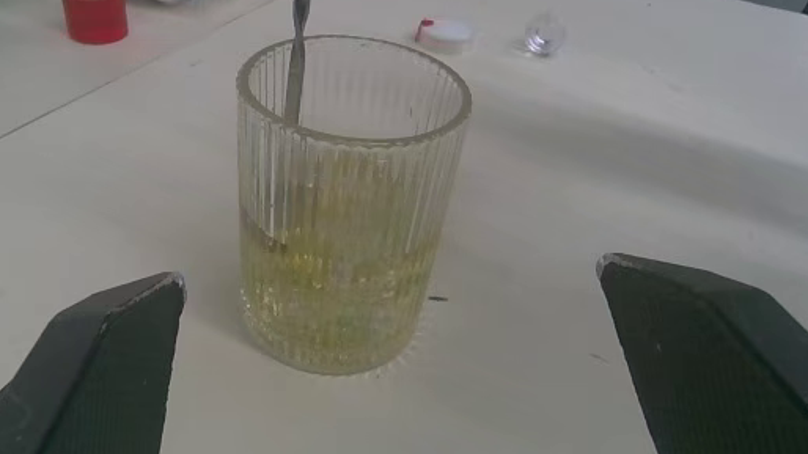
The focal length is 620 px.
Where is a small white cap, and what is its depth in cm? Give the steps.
Location: (442, 35)
Opposite edges: (415, 36), (473, 36)
Span in the image = 473 − 415 = 58 px
Physical span ≈ 4.0 cm
Distance = focal length × physical span / span in the image = 620 × 4.0 / 58 = 42.8 cm
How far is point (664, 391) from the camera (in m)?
0.082
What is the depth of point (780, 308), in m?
0.071
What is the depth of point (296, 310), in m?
0.196
